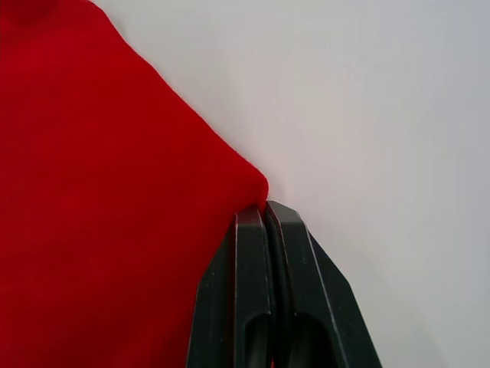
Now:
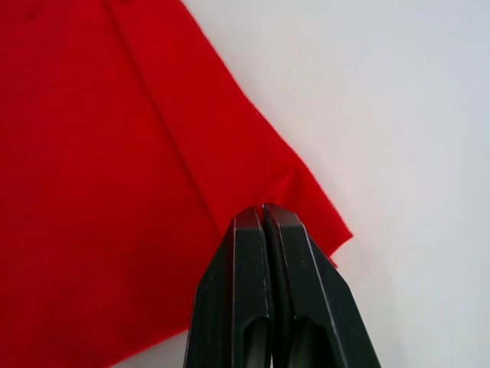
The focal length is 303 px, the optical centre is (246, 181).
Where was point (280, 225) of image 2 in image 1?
on the gripper
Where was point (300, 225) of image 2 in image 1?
on the gripper
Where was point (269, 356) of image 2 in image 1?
on the gripper
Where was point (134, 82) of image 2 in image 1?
out of view
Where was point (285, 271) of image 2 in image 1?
on the gripper
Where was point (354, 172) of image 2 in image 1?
hidden
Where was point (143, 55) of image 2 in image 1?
out of view
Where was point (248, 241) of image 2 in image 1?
on the gripper
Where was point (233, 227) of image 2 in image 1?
on the gripper
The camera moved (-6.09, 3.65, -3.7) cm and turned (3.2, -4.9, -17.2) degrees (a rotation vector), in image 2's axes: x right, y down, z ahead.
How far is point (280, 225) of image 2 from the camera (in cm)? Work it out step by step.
In image 1: it moves with the camera, so can't triangulate
Depth ≈ 7.2 cm
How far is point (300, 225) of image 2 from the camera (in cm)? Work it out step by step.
In image 1: it moves with the camera, so can't triangulate
Depth ≈ 7.3 cm
